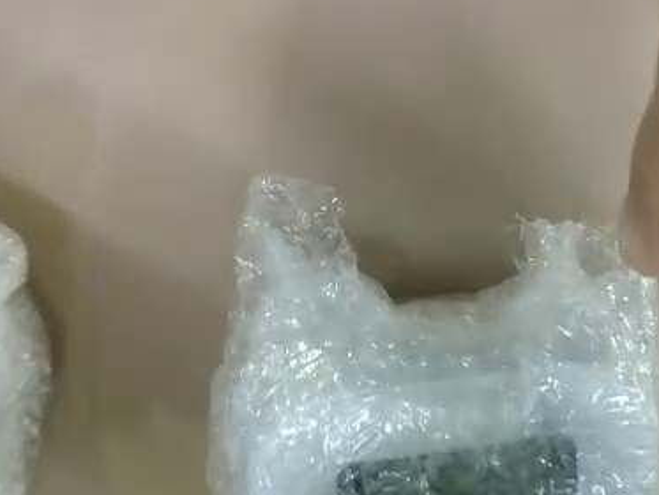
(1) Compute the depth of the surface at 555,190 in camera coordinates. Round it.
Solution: 5 inches
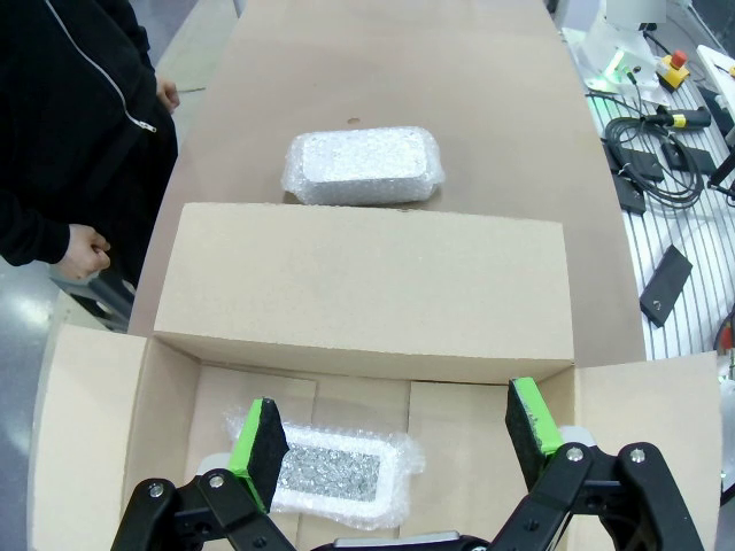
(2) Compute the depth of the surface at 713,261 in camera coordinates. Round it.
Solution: 23 inches
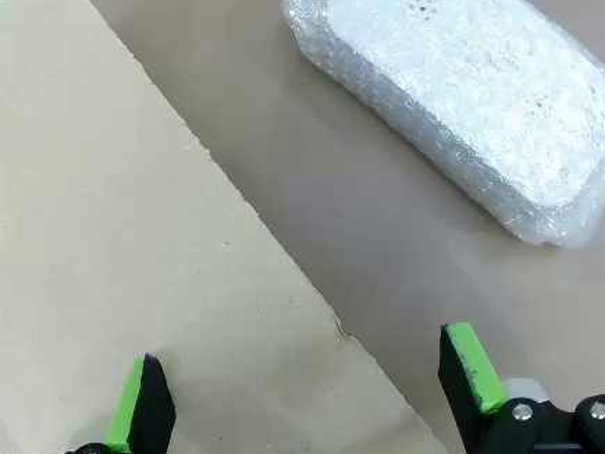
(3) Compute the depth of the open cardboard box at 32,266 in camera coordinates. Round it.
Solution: 6 inches
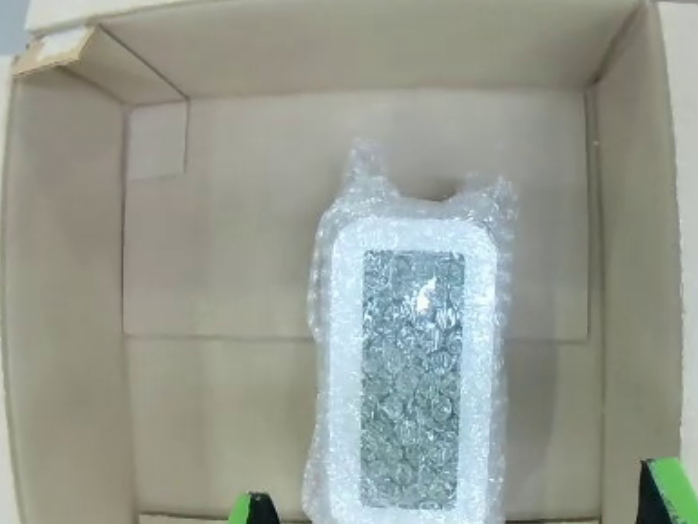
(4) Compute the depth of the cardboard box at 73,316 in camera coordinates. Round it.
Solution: 11 inches
